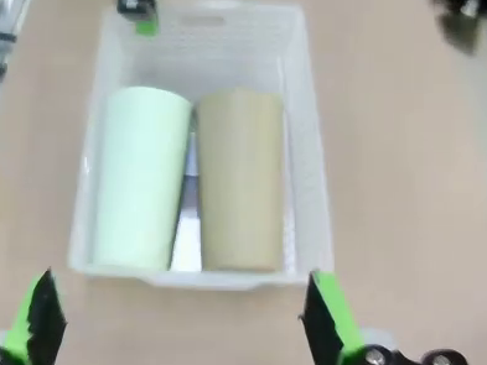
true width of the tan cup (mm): 73
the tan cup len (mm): 153
